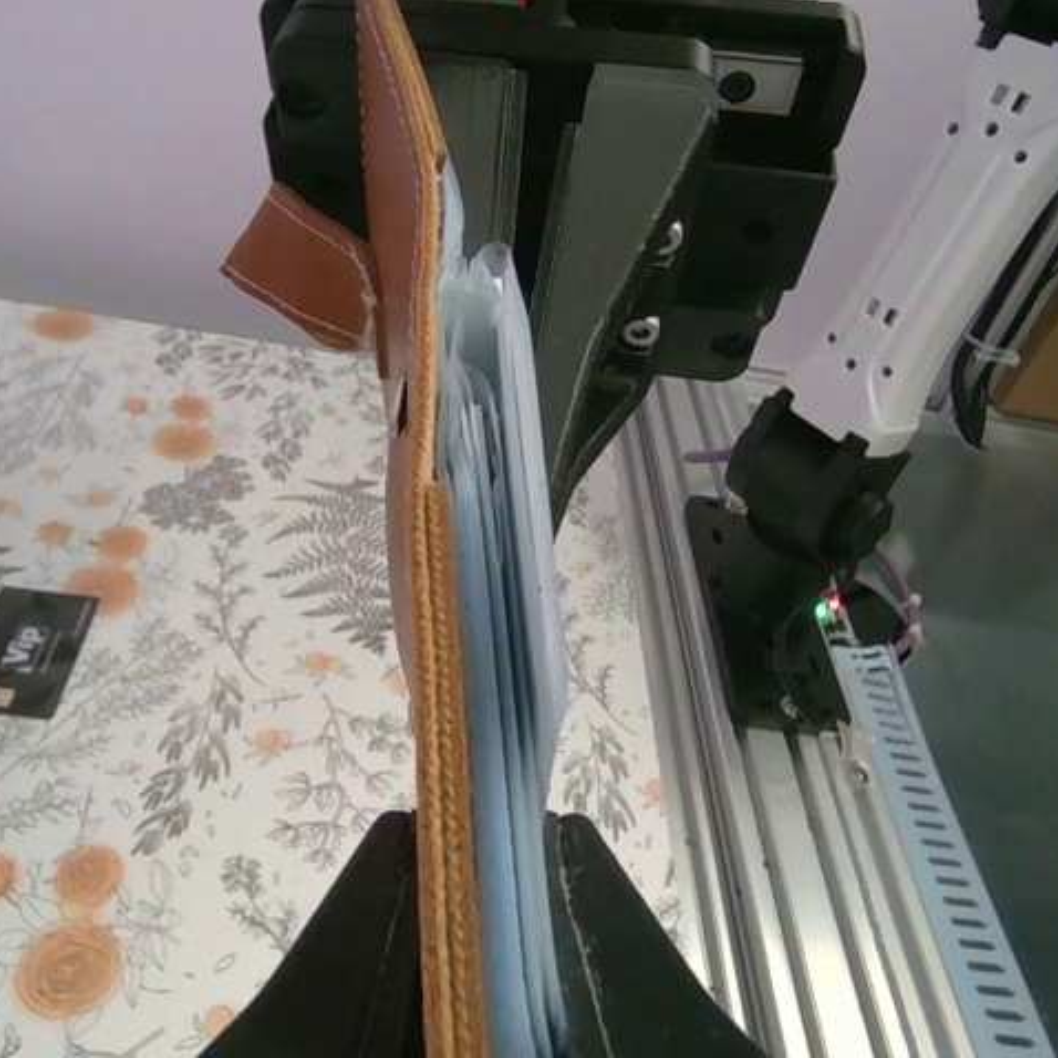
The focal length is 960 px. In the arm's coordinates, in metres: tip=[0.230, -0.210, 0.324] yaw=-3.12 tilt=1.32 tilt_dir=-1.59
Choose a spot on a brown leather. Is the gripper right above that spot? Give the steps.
Brown leather: at (350, 288)
Going straight down, the gripper lands at: (487, 870)
Error right in the image ~ -0.025 m
Error up in the image ~ 0.106 m
Image right, in the arm's axes = (cos(yaw), sin(yaw)) = (cos(-3.12), sin(-3.12)) = (-1.000, -0.022)
Image up, in the arm's axes = (-sin(yaw), cos(yaw)) = (0.022, -1.000)
Move = error right * image right + error up * image up = -0.025 * (-1.000, -0.022) + 0.106 * (0.022, -1.000) = (0.027, -0.105) m
Goal = tip + move = (0.230, -0.210) + (0.027, -0.105) = (0.257, -0.315) m
Distance to move = sqrt(0.027**2 + (-0.105)**2) = 0.108 m
Lined up (within 0.02 m)? 0.108 >= 0.02, so no
